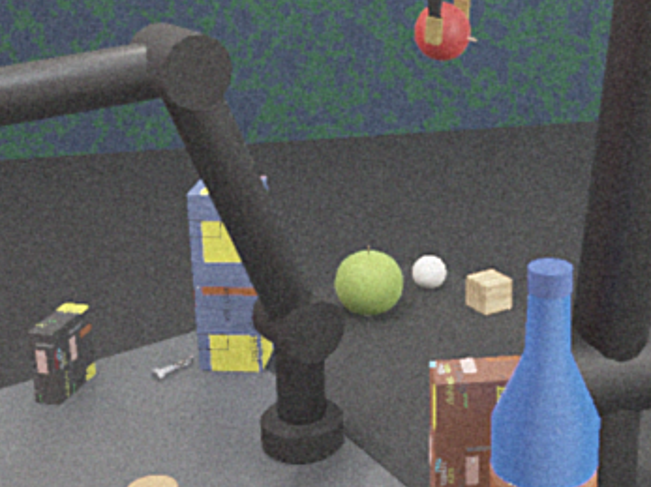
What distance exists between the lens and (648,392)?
90.3 cm

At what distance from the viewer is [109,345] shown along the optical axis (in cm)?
293.7

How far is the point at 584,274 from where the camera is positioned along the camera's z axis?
876 millimetres

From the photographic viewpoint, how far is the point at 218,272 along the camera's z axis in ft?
4.115

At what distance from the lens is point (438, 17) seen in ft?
3.988

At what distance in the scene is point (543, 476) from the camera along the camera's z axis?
76.6 centimetres
